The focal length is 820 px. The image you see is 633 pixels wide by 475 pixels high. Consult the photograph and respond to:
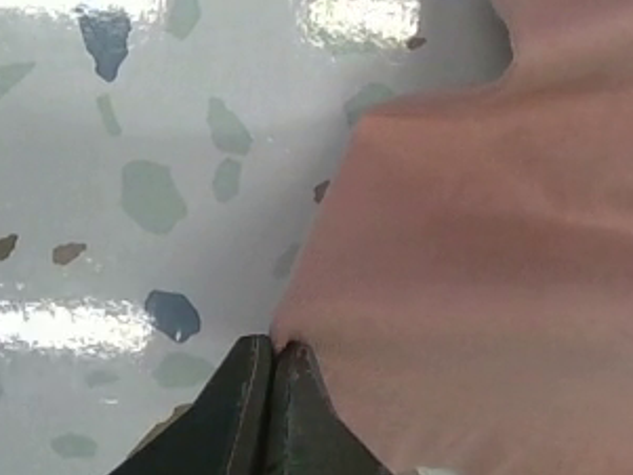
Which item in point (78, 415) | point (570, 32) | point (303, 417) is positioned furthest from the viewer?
point (78, 415)

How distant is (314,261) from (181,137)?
0.047m

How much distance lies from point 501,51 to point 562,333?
74 millimetres

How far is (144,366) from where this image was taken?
216 millimetres

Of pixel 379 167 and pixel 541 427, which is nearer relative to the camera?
pixel 379 167

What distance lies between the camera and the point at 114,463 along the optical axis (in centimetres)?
21.9

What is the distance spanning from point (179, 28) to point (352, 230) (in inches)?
2.60

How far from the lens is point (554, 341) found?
0.210 meters

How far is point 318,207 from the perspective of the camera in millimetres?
213

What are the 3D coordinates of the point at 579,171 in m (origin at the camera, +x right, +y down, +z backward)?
(0.066, -0.017, -0.206)

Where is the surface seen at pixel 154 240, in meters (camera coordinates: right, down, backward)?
(-0.041, 0.001, -0.211)

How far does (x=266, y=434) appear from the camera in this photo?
10.1 cm

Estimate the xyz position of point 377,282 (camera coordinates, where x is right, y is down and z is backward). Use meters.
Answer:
(0.015, 0.011, -0.201)

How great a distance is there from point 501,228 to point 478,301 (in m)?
0.019

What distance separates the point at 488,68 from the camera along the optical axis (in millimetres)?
212

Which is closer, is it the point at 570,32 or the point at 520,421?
the point at 570,32

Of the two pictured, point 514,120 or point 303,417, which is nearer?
point 303,417

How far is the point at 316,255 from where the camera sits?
199mm

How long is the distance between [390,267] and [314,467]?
0.116 meters

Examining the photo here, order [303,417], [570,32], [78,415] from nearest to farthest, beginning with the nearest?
[303,417]
[570,32]
[78,415]

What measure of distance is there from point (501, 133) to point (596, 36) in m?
0.032

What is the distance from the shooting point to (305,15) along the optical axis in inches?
8.09

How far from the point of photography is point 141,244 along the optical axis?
0.691 ft
